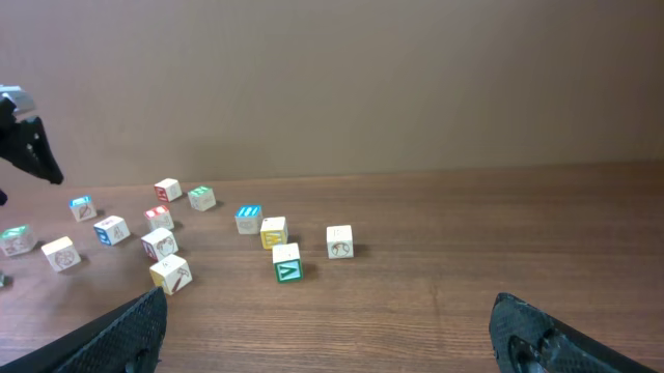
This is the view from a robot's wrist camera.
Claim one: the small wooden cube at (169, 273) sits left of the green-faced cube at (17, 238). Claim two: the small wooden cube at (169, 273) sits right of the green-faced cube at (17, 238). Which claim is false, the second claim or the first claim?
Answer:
The first claim
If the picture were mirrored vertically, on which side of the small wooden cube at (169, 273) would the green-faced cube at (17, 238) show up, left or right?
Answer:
Left
